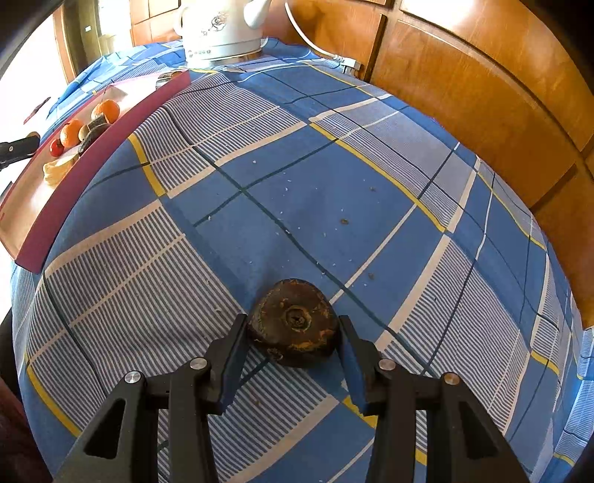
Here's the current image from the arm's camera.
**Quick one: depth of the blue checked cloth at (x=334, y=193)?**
approx. 164 mm

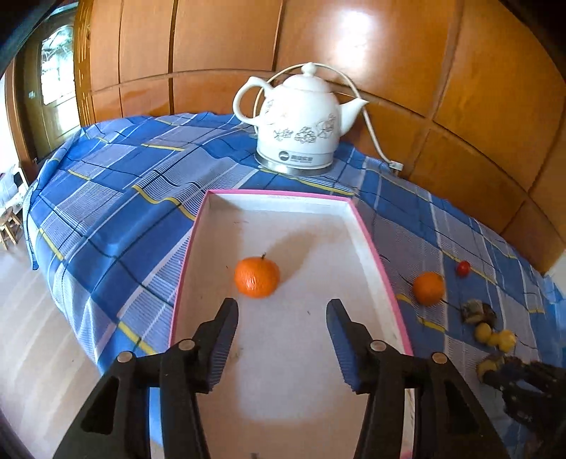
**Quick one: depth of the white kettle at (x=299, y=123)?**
approx. 292 mm

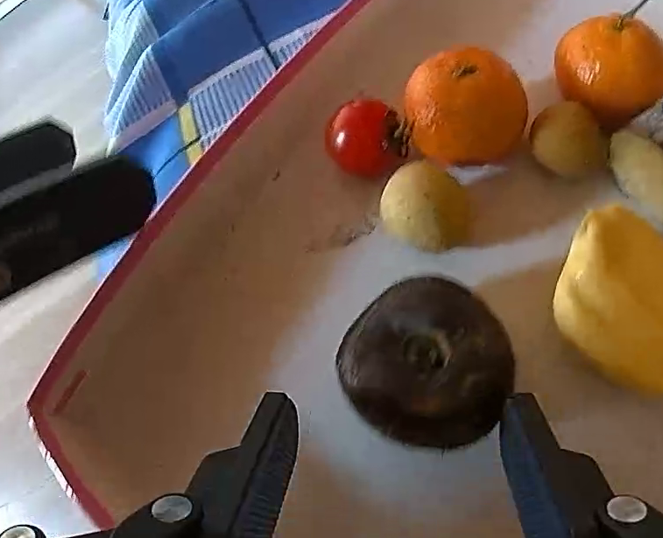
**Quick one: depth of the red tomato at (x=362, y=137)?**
approx. 166 mm

